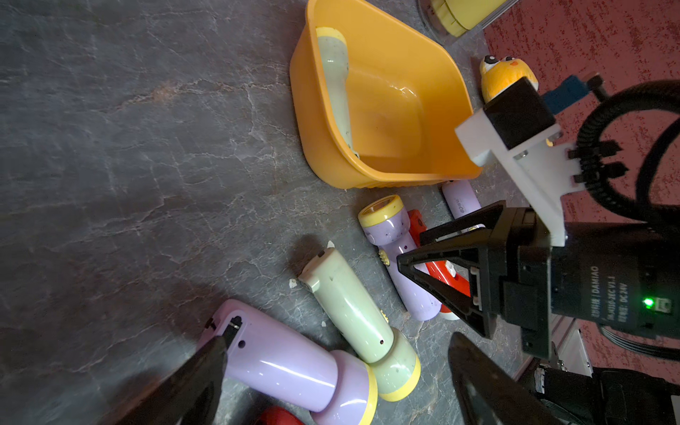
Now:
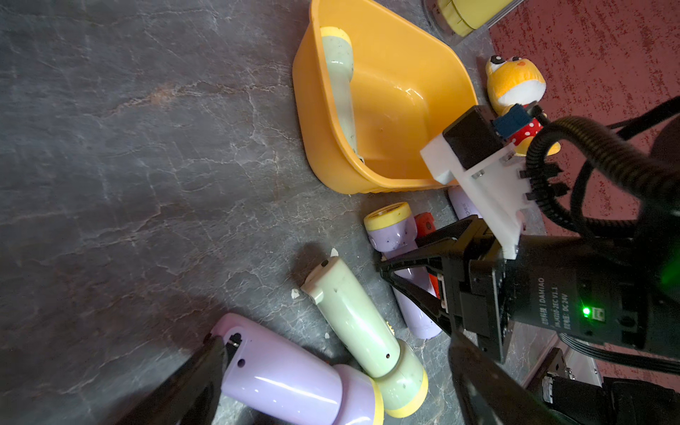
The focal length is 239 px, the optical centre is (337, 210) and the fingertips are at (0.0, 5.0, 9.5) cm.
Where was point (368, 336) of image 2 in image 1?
[363, 324]
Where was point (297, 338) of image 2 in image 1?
[295, 326]
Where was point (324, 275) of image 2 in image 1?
[320, 265]
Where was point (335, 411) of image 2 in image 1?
[330, 393]
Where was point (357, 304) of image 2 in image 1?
[352, 293]
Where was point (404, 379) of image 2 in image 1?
[397, 364]
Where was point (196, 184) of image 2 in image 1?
[198, 177]
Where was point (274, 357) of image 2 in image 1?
[274, 341]
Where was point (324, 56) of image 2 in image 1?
[320, 56]
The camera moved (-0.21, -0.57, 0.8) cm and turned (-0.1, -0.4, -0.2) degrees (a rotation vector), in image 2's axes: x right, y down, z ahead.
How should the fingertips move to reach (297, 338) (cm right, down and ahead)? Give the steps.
Same point in image 1: (295, 326)
Lens distortion: small
Without the rotation = (295, 326) rotated by (0.1, 0.4, 0.2) degrees = (296, 325)
Parallax in y = 325 - 338 = -13 px
Pixels from centre = 325 - 210 = 115 px
Depth = (focal length × move down - pixels from centre × move ahead) / parallax = (239 × (-0.57) - 115 × 0.8) / (-13) = (-136.23 - 92) / (-13) = -228.23 / (-13) = 17.6 cm
Right of the camera ≈ -2.9 cm
Down from the camera ≈ 8.9 cm
From the fingertips = (right, down, depth) - fingertips = (-2.9, 8.9, 17.6) - (0.0, 5.0, 9.5) = (-2.9, 3.9, 8.1) cm
Would closing now pinch that exact spot? no
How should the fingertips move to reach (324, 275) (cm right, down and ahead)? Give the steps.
Same point in image 1: (320, 265)
Lens distortion: small
Without the rotation = (320, 265) rotated by (0.1, 0.4, 0.2) degrees = (321, 264)
Parallax in y = 264 - 275 = -11 px
Pixels from centre = 264 - 210 = 54 px
Depth = (focal length × move down - pixels from centre × move ahead) / parallax = (239 × (-0.57) - 54 × 0.8) / (-11) = (-136.23 - 43.2) / (-11) = -179.43 / (-11) = 16.3 cm
Right of the camera ≈ -0.9 cm
Down from the camera ≈ 4.2 cm
From the fingertips = (right, down, depth) - fingertips = (-0.9, 4.2, 16.3) - (0.0, 5.0, 9.5) = (-0.9, -0.8, 6.8) cm
Would closing now pinch that exact spot? no
